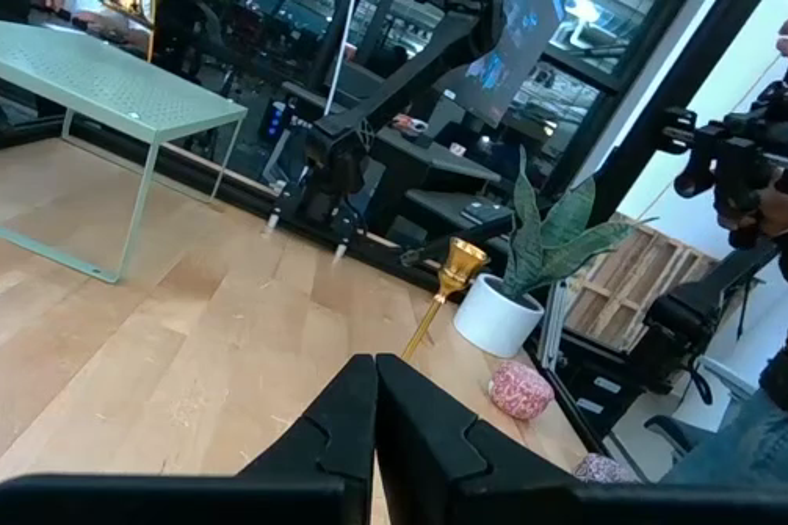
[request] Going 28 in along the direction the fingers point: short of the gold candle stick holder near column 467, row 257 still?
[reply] no
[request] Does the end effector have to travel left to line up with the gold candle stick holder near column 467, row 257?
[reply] no
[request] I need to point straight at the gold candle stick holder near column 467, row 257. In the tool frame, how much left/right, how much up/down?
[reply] right 4.6 in, down 2.9 in
